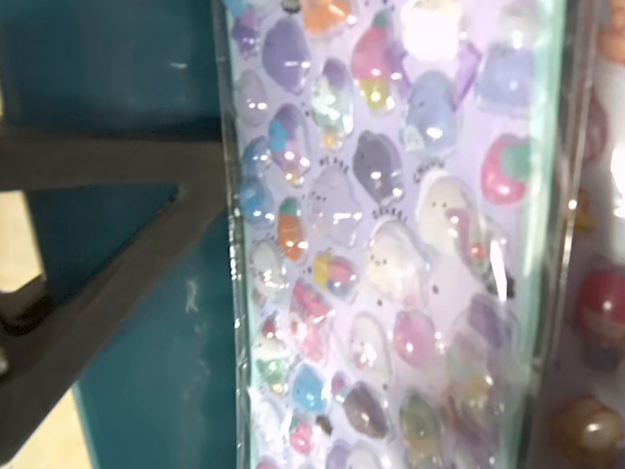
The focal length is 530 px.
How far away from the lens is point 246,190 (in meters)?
0.141

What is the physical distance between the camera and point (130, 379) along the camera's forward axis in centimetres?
15.9

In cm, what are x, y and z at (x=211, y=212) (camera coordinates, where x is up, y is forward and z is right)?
(0.5, 14.8, -2.5)

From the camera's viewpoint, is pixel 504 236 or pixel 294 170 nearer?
pixel 504 236

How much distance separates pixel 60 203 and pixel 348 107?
2.67 inches

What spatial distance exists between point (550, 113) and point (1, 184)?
104 millimetres

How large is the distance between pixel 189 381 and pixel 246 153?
2.69 inches

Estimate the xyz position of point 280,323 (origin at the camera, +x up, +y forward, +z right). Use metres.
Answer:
(-0.021, 0.140, -0.007)

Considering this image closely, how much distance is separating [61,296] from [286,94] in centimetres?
6.6

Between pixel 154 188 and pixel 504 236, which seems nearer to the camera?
pixel 504 236

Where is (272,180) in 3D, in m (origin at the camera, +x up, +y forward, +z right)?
(0.012, 0.132, -0.008)

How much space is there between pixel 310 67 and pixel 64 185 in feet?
0.187

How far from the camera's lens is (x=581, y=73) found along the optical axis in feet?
0.243

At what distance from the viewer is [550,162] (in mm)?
80

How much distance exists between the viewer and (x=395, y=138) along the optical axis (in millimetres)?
101

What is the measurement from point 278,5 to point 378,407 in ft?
0.278

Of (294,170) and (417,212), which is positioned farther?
(294,170)

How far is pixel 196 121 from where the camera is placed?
0.150 m

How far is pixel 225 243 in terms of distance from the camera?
0.512 feet

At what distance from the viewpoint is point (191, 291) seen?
159 millimetres

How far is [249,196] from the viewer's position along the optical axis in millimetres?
140
